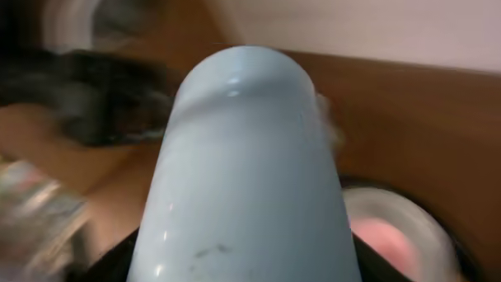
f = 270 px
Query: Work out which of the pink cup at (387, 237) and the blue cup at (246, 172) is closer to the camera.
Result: The blue cup.
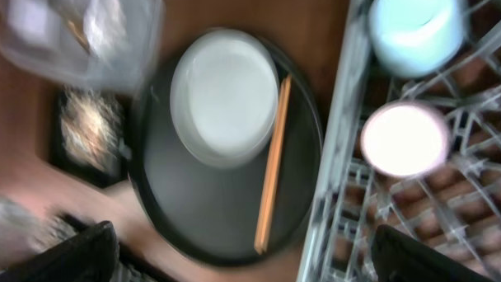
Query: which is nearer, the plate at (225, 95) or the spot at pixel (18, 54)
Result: The plate at (225, 95).
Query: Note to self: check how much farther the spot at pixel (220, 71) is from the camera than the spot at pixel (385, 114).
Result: About 0.195 meters.
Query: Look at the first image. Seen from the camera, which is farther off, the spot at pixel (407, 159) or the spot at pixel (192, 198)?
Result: The spot at pixel (407, 159).
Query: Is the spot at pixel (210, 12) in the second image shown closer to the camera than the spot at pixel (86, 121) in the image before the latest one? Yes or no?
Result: No.
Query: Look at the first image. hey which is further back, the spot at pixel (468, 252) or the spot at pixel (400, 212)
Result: The spot at pixel (400, 212).
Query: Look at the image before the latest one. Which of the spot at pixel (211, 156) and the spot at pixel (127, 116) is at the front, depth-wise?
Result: The spot at pixel (211, 156).
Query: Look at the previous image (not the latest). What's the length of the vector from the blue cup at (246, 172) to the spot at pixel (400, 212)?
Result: About 0.388 meters.
